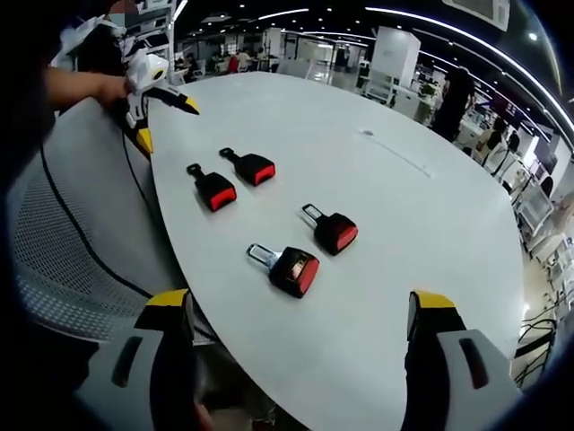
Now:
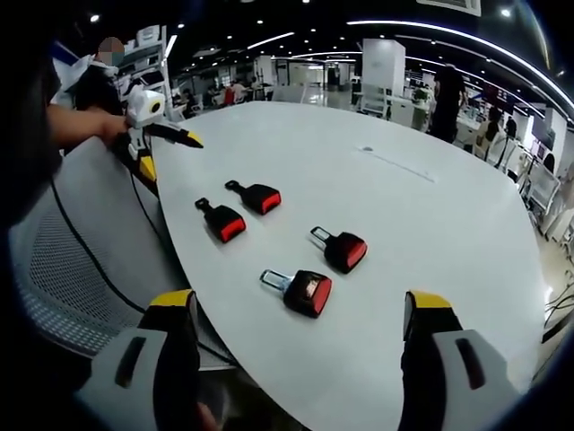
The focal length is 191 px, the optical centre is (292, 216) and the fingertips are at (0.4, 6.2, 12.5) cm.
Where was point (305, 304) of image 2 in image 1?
[290, 283]
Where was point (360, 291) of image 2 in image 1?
[347, 275]
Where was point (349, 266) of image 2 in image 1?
[338, 248]
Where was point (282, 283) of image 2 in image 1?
[269, 258]
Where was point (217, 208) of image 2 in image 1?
[209, 175]
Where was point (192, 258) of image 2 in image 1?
[179, 225]
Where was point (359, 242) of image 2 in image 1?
[350, 226]
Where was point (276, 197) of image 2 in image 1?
[270, 170]
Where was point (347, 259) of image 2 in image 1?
[337, 241]
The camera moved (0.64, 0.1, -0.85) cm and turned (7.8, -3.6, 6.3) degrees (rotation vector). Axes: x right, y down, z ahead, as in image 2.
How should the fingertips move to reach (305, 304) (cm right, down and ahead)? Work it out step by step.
In image 1: (290, 283)
Lens distortion: small
Corrected for the turn = (290, 283) rotated by (-7.8, 3.6, -6.3) degrees = (312, 313)
Shift in y = 313 - 304 = 9 px, too small to triangulate
Estimated depth ~ 20.9 cm
Right of the camera ~ 1.5 cm
Down from the camera ~ 10.5 cm
From the fingertips = (right, down, depth) - fingertips = (1.5, 10.5, 20.9) - (0.4, 6.2, 12.5) = (1.1, 4.3, 8.4) cm
Would the fingertips close on that exact spot? no
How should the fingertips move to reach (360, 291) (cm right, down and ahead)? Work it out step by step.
In image 1: (347, 275)
Lens distortion: too large to triangulate
Estimated depth ~ 23.5 cm
Right of the camera ~ 9.4 cm
Down from the camera ~ 10.3 cm
From the fingertips = (right, down, depth) - fingertips = (9.4, 10.3, 23.5) - (0.4, 6.2, 12.5) = (9.0, 4.1, 11.0) cm
Would the fingertips close on that exact spot? no
